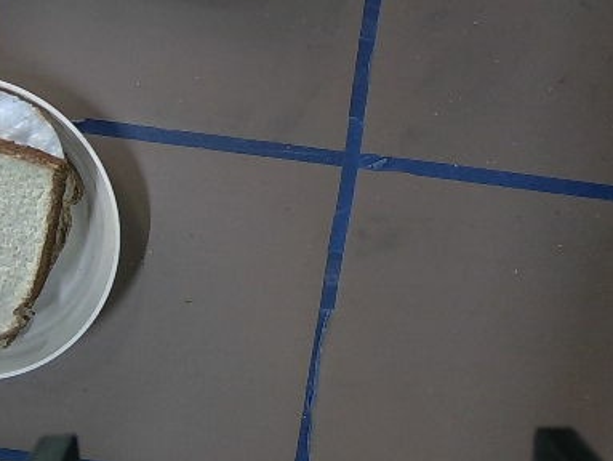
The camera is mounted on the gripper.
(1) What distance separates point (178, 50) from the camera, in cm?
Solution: 46.6 cm
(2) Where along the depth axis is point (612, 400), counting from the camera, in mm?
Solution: 531 mm
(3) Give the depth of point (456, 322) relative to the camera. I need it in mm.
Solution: 514 mm
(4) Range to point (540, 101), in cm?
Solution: 48.4 cm
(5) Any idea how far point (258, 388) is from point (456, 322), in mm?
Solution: 141 mm
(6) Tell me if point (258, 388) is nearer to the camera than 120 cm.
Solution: yes
